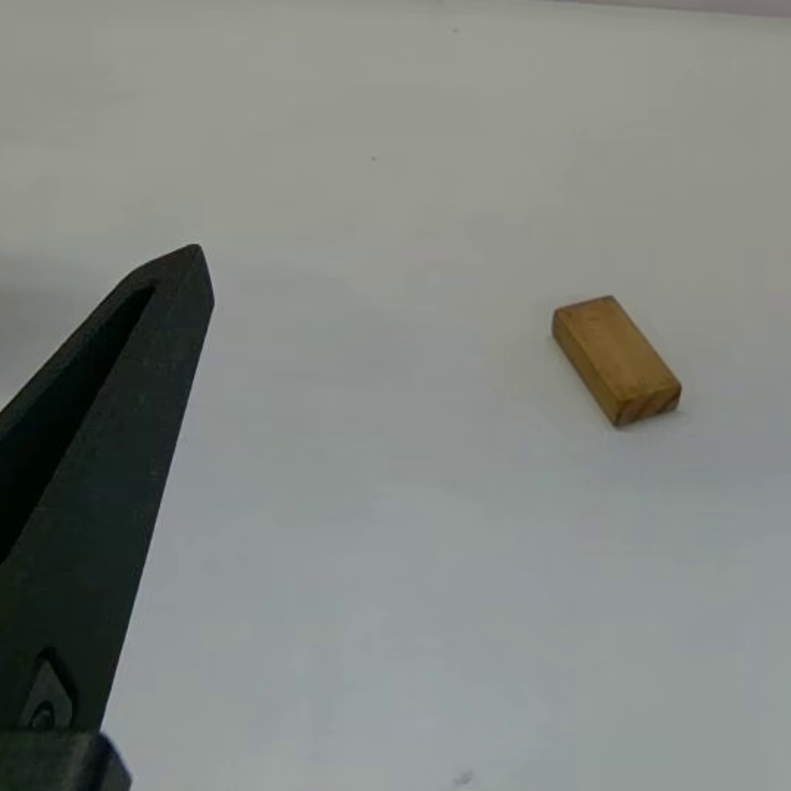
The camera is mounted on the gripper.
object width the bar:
3.1 centimetres
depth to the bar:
37.0 centimetres
